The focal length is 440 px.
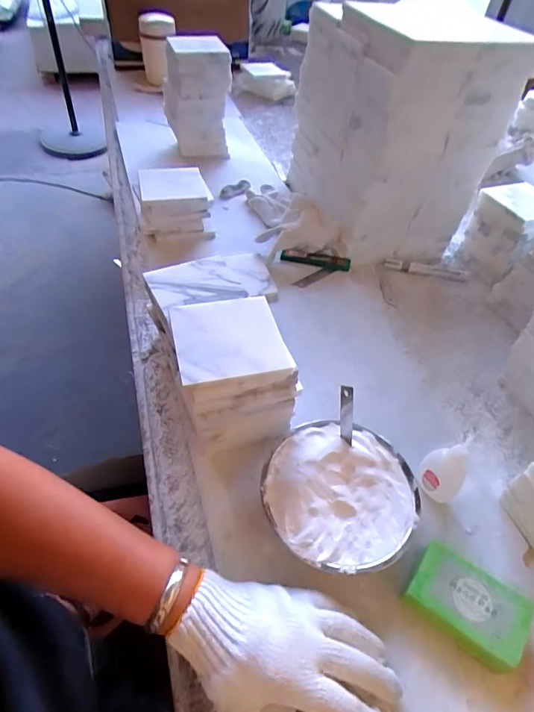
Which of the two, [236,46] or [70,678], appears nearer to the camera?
[70,678]

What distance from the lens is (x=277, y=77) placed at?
1.217 meters

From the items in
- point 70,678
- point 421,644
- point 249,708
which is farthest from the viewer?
point 70,678

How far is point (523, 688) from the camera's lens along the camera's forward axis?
359mm

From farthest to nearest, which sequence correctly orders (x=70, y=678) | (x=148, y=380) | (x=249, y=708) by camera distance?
(x=148, y=380) → (x=70, y=678) → (x=249, y=708)

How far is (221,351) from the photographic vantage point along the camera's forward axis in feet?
1.330

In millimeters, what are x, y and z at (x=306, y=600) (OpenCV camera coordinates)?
(33, 204, 365)

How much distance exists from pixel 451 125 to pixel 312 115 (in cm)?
28.9

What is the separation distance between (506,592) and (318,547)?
0.545ft

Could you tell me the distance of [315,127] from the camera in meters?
0.800

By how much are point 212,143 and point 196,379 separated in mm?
729

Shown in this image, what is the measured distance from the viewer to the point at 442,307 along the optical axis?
0.692 m

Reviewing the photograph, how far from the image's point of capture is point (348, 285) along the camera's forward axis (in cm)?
71.3

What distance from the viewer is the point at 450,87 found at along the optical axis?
0.564 metres

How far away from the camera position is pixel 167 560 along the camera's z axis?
1.132ft

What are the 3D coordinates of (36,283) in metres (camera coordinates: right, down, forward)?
(-1.023, -0.319, 1.935)

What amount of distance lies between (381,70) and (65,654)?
2.503 feet

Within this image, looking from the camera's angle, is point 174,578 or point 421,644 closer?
point 174,578

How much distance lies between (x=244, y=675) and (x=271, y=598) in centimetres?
5.6

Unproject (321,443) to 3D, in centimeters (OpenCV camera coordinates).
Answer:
(5.6, 9.0, 45.0)

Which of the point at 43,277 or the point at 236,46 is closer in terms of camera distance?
the point at 236,46

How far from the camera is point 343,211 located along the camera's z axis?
69.5 centimetres

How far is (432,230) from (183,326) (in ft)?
1.700
